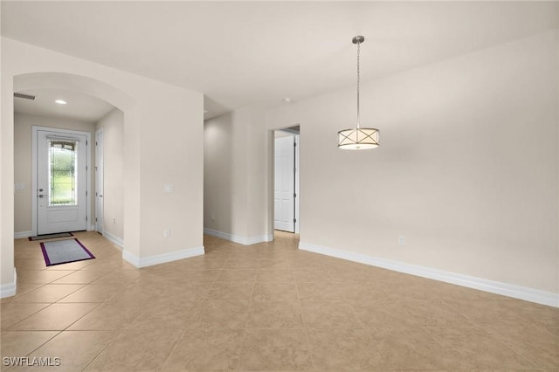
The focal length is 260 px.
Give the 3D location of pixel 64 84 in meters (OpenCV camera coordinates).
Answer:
(-2.84, -1.34, 3.43)

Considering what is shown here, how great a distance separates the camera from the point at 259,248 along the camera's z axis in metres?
5.00

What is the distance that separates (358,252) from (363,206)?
0.75 meters

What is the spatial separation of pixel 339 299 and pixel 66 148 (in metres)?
7.09

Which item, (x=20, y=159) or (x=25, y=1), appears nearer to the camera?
(x=25, y=1)

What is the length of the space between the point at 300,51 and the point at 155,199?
9.64 ft

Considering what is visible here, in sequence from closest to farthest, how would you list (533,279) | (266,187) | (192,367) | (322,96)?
(192,367), (533,279), (322,96), (266,187)

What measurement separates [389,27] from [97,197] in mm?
7095

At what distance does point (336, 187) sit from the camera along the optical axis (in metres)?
4.43

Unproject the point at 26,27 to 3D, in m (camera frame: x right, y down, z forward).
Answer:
(-2.51, -1.57, 2.59)

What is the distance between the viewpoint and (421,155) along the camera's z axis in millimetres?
3514

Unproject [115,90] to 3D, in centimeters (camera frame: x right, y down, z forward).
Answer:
(-225, -132, 358)

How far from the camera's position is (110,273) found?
11.6 feet

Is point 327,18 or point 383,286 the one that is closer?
point 327,18

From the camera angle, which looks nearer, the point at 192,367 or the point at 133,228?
the point at 192,367

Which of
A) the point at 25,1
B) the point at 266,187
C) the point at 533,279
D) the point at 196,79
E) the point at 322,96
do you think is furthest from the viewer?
the point at 266,187

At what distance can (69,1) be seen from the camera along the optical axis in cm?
223

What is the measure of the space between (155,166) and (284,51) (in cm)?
250

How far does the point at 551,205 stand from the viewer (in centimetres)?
266

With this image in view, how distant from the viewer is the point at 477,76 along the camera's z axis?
3.08 metres

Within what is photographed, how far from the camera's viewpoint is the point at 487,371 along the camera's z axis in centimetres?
174

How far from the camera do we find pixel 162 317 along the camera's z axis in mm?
2414

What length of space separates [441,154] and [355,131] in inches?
59.3
